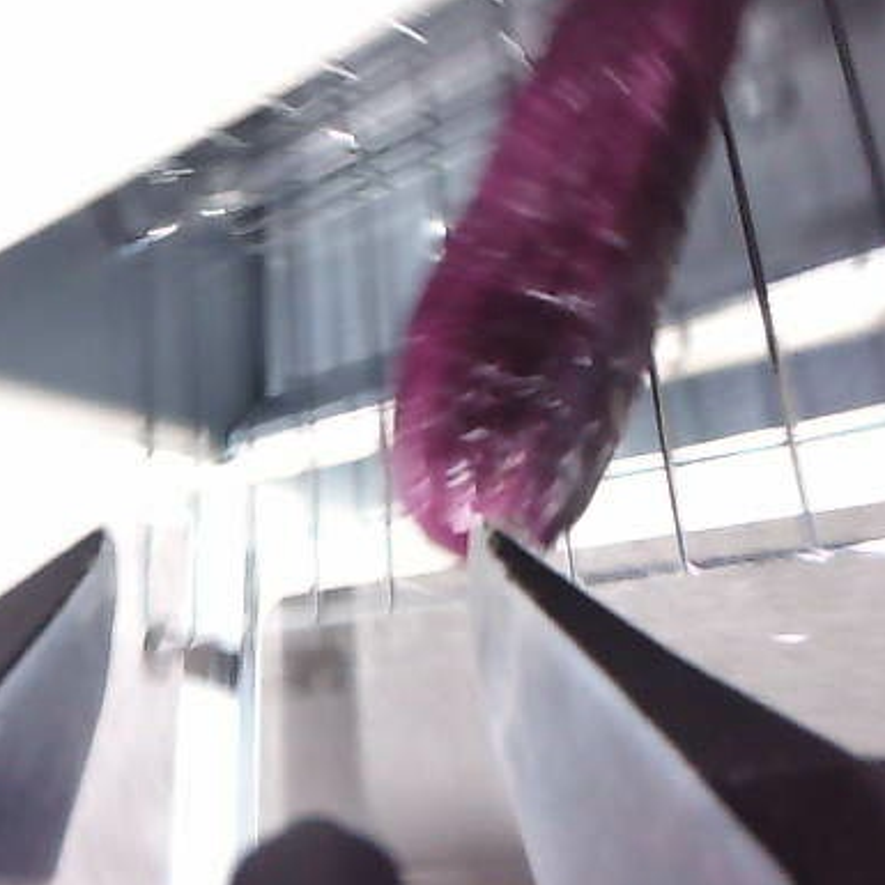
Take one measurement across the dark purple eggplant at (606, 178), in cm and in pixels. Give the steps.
Actual size ≈ 3.6 cm
Endpoints: (497, 139), (687, 208)
Size in pixels = √((687 - 497)² + (208 - 139)²) = 202 px
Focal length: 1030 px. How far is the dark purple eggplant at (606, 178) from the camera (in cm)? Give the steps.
Distance = focal length × actual size / size in pixels = 1030 × 3.6 / 202 = 18.4 cm
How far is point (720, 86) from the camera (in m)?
0.192
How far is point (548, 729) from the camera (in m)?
0.091
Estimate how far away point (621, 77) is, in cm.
18.6
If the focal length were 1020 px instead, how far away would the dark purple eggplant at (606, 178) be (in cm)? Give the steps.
Distance = focal length × actual size / size in pixels = 1020 × 3.6 / 202 = 18.2 cm
